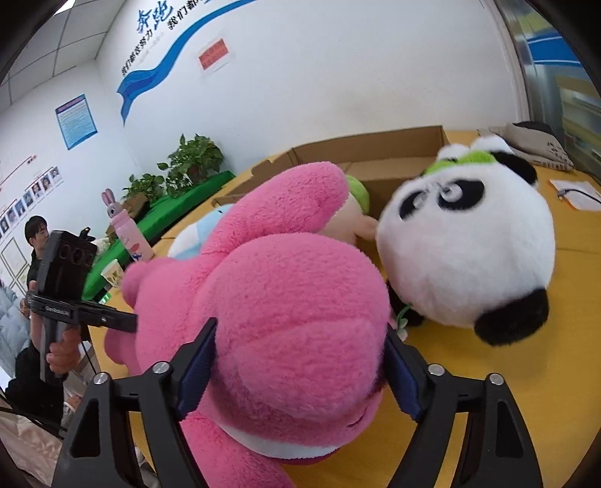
If I'm looking through this camera, how far away is the spot at pixel (x=437, y=105) in centimeters? Reply in plain English.
Answer:
From the lens, the spot at pixel (x=437, y=105) is about 65.3 centimeters away.
The spot at pixel (x=401, y=242): more than 20 centimeters from the lens or not?
Answer:
No.
For this image, determine the depth of the spot at pixel (x=228, y=198). Answer in centimeters. Reply in plain English.
Answer:
The z-distance from the camera to the spot at pixel (x=228, y=198) is 43.8 centimeters.
Does the spot at pixel (x=339, y=109) appear deeper in the image than the spot at pixel (x=154, y=85)?
Answer:
No.
